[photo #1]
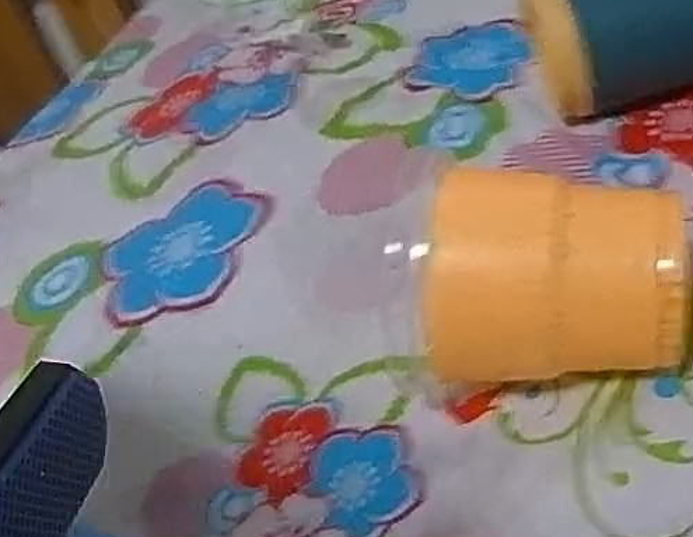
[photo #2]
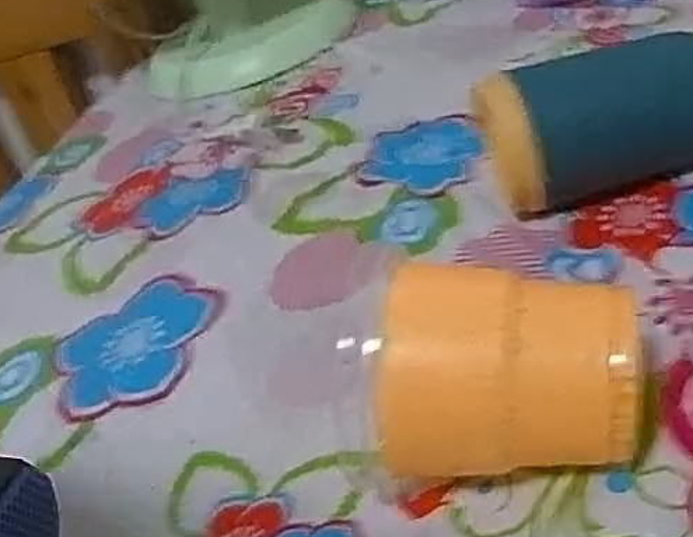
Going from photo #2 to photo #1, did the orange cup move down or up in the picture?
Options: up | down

up

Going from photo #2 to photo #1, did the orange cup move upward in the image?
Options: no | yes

yes

